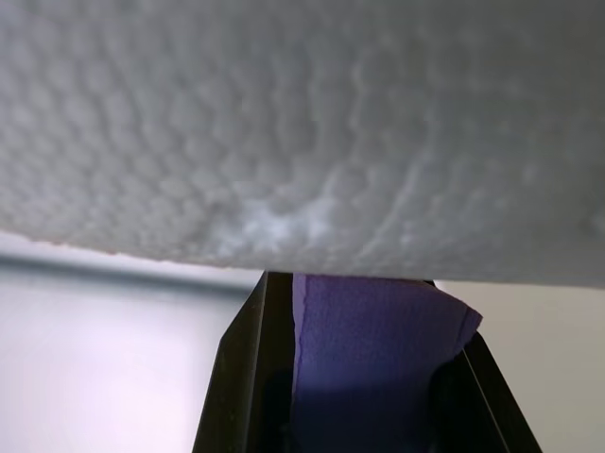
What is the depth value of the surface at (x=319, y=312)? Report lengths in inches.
2.3
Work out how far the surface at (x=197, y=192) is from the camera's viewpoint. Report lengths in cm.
5.4
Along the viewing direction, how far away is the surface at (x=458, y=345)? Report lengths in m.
0.064
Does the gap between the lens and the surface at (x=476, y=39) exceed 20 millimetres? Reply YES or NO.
YES
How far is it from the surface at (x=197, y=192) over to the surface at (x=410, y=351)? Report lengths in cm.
4.3
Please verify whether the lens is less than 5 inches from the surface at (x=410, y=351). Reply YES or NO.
YES
